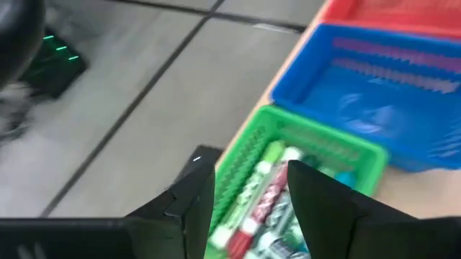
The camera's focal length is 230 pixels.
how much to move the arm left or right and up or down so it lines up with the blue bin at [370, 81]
That's 0.145 meters right and 0.020 meters up.
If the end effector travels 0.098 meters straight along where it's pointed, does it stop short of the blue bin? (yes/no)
yes
